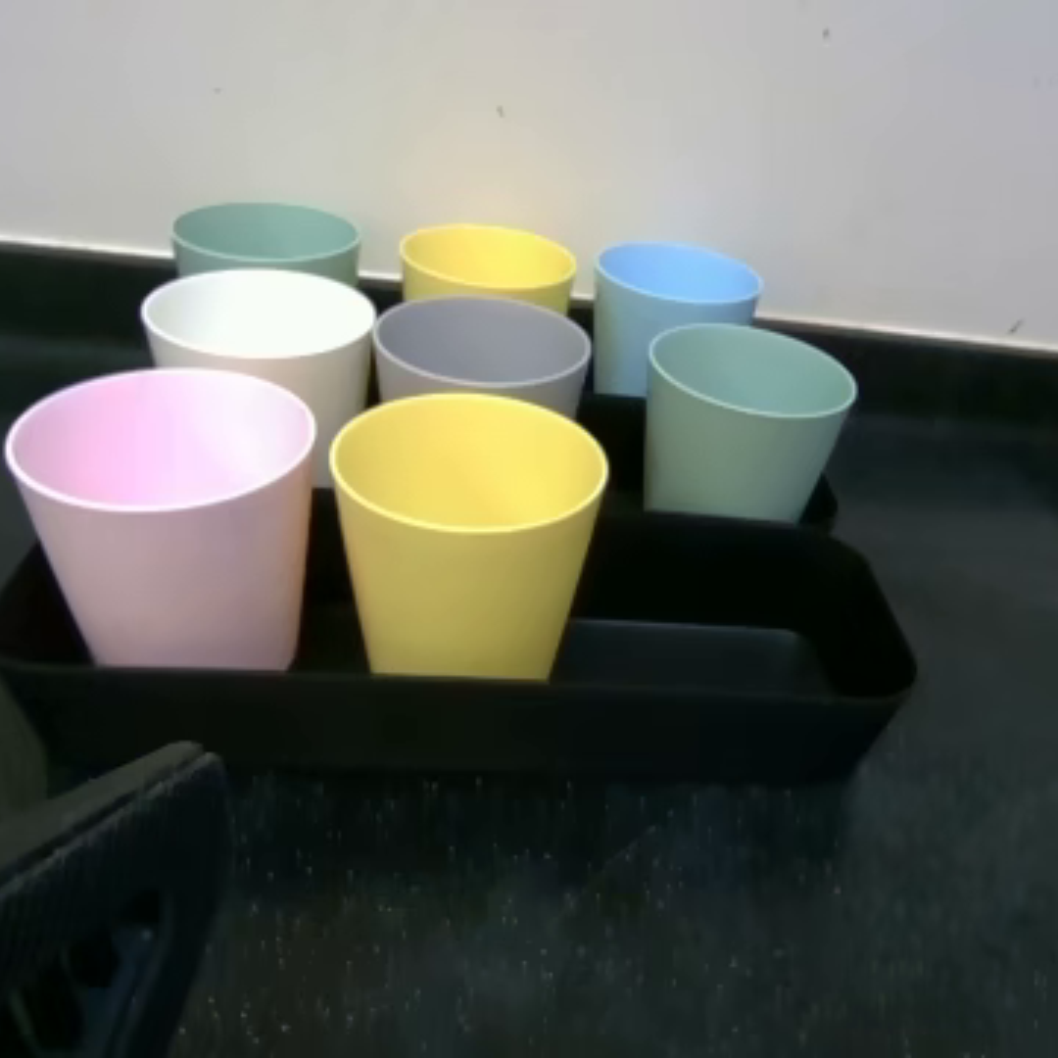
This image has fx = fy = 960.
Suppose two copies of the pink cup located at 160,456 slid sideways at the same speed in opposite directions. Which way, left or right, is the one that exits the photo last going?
right

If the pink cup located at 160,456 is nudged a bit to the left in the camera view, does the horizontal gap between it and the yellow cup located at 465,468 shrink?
no

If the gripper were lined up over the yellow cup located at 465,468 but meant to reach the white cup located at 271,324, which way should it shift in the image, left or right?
left

